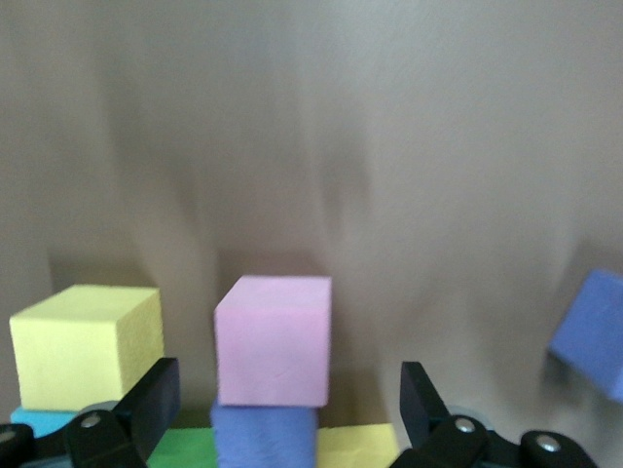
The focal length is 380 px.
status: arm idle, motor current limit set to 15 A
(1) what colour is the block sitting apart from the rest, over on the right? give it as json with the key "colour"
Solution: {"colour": "blue"}
(2) Which has more distance from the camera: point (55, 392) or point (531, 360)?
Solution: It's point (531, 360).
(3) In the actual world, point (337, 400) is how far from the pink block at pixel (274, 338)? Round it.
Solution: Just about 0.11 m.
(4) Hey, which is nearer the camera, point (337, 400) or the pink block at pixel (274, 338)?
Solution: The pink block at pixel (274, 338), by the look of it.
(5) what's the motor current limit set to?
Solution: 15 A
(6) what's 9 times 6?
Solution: 54
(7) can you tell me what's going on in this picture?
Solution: several coloured blocks sit on a plain greyish-beige surface, with a pale yellow one and a pink one resting on top of others. a blue block is off by itself on the right. two black gripper fingers reach in from the bottom edge.
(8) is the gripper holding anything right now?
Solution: no, it looks empty
(9) Please report the distance between the lens and point (121, 349). Round it.
Solution: I'd estimate 0.22 m.
